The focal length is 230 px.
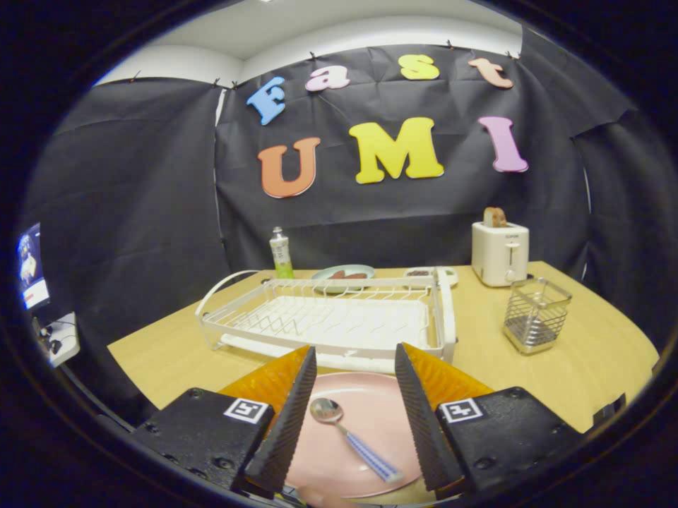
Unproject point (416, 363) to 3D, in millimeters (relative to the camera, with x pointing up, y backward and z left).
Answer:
(-70, -109, -42)

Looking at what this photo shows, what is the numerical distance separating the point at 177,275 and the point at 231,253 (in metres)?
0.33

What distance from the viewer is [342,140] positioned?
2.782 ft

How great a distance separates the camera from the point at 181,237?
85.7cm

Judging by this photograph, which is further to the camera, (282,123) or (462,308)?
(282,123)

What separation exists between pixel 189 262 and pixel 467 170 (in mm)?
1263

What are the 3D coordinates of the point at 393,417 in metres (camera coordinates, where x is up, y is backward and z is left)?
(-0.194, -0.170, -0.051)

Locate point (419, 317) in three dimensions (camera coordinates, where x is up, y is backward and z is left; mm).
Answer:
(-135, -391, -149)

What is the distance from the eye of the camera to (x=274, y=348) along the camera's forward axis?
0.978ft

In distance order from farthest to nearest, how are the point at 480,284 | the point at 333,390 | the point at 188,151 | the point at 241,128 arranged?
1. the point at 241,128
2. the point at 188,151
3. the point at 480,284
4. the point at 333,390

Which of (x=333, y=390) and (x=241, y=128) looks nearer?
(x=333, y=390)

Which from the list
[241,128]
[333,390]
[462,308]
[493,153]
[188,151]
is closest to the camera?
[333,390]

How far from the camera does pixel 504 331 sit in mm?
282

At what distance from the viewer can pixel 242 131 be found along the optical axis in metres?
0.99

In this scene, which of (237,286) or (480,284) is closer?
(480,284)

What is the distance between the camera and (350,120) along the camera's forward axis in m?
0.82

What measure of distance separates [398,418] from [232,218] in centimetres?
114.2

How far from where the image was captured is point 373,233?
0.88m

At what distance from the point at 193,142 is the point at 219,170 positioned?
25.8 centimetres

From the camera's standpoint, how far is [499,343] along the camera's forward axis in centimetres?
25.9

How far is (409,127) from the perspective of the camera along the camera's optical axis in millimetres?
753

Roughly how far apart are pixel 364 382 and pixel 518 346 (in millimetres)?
233

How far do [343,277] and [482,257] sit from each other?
1.371 ft
